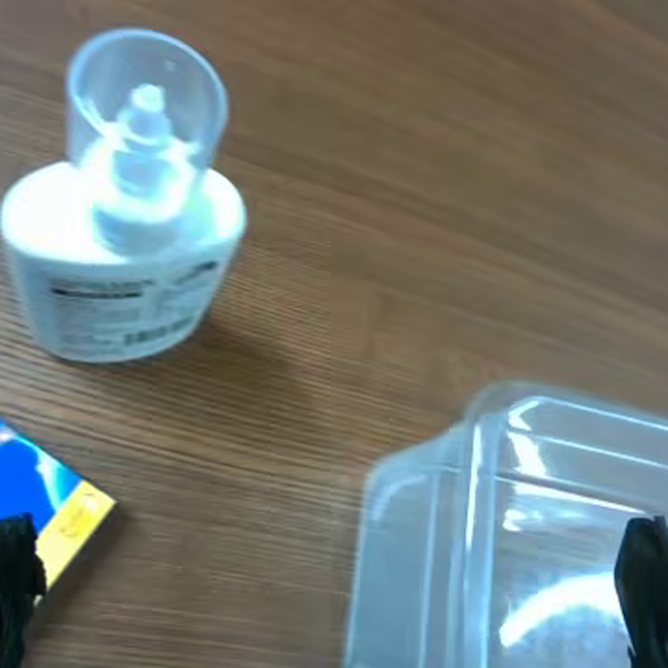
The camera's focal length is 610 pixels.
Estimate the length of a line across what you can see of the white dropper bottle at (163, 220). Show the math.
Actual size: about 5.1 cm
Endpoints: (50, 165), (233, 255)
Size in pixels = sqrt((233 - 50)^2 + (255 - 165)^2) = 204 px
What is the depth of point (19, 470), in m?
0.185
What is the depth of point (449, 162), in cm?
32.8
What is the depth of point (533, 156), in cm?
35.3
